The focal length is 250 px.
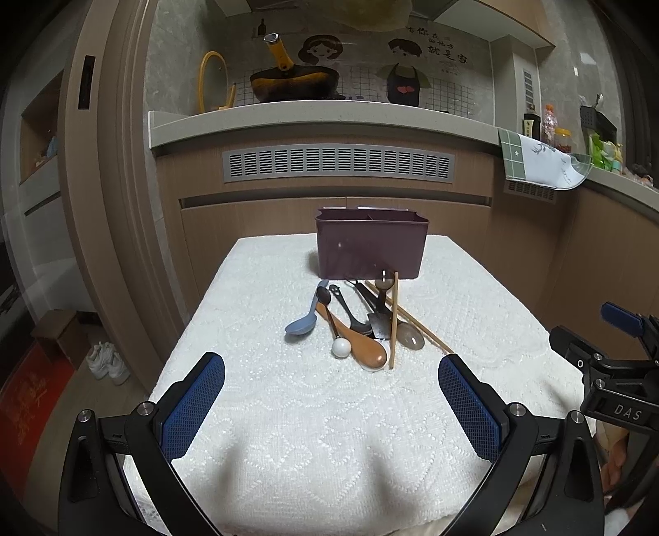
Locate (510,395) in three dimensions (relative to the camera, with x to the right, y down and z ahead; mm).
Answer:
(199, 129, 205)

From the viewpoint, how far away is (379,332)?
0.305 m

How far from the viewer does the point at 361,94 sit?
92.6cm

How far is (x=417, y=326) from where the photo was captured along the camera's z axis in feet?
1.047

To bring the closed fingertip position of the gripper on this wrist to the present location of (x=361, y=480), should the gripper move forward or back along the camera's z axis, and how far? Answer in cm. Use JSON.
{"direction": "forward", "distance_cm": 2.2}

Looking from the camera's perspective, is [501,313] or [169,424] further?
[501,313]

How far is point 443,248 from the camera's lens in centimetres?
57.1

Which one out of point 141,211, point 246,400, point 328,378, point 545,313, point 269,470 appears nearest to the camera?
point 269,470

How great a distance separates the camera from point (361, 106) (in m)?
0.477

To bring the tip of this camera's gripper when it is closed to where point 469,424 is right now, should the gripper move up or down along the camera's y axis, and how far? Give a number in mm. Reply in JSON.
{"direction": "down", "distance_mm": 19}

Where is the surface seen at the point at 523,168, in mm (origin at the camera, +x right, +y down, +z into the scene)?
(552, -313, 515)

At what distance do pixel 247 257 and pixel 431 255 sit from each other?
402 mm

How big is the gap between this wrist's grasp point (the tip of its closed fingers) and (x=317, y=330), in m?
0.193

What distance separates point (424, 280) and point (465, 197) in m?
0.371

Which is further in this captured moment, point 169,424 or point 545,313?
point 545,313

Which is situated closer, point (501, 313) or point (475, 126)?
point (501, 313)

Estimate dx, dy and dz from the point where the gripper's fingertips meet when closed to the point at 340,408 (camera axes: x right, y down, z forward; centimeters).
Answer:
(1.0, 8.9, 8.8)

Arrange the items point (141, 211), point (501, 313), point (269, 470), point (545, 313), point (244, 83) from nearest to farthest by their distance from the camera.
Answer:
point (269, 470)
point (501, 313)
point (141, 211)
point (545, 313)
point (244, 83)

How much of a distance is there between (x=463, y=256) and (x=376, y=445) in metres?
0.481

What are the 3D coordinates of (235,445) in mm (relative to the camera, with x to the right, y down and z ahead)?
(-83, 147, 175)

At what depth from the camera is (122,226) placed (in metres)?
0.453

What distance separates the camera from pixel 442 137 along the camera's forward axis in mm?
537

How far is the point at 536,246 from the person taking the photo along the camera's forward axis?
0.697 meters

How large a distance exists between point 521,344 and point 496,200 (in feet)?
1.745

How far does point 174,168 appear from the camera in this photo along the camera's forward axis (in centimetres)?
52.8

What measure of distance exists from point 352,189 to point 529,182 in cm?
52.8

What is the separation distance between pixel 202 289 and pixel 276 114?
0.533 m
